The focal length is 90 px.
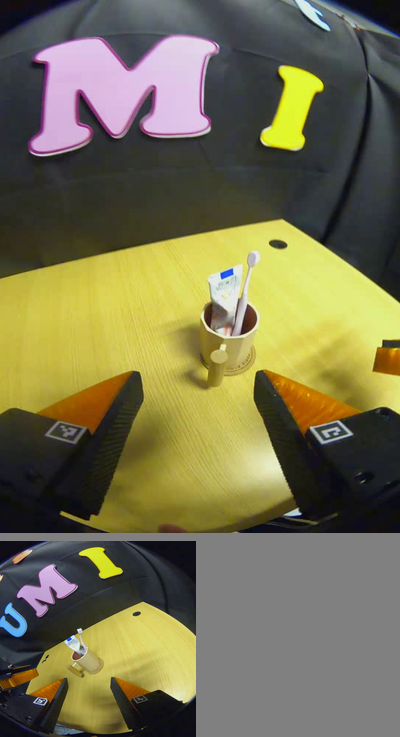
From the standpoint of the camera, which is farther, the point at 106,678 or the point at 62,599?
the point at 62,599

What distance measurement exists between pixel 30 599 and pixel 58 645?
518 mm

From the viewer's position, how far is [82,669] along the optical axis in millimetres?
383

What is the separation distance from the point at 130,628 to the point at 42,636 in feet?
2.29

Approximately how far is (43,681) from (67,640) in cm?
43.9

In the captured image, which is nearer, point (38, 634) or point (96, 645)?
point (96, 645)

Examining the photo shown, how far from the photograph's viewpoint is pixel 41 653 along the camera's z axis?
0.78m

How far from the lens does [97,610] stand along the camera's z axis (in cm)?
60.3

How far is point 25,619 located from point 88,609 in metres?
0.52

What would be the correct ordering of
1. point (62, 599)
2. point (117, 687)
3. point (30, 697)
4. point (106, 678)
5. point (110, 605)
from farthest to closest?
1. point (110, 605)
2. point (62, 599)
3. point (106, 678)
4. point (117, 687)
5. point (30, 697)

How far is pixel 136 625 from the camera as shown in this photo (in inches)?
16.68

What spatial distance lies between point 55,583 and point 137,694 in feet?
2.12

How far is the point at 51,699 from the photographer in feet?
0.23

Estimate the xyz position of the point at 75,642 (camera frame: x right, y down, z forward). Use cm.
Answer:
(-8.4, 1.3, 31.8)

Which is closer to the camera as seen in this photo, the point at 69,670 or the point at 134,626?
the point at 69,670

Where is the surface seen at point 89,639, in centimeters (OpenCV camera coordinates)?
(-5.4, 0.3, 55.6)

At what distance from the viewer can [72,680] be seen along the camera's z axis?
35.5cm

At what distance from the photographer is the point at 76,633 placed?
0.72 metres

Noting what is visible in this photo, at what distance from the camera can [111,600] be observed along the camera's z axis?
0.56m

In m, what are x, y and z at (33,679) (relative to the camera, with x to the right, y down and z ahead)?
(-0.549, 0.406, 0.531)

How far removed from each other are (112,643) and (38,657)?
82.6 centimetres

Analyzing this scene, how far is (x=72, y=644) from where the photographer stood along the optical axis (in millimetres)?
320

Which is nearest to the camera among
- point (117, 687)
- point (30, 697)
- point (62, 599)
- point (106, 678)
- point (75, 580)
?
point (30, 697)
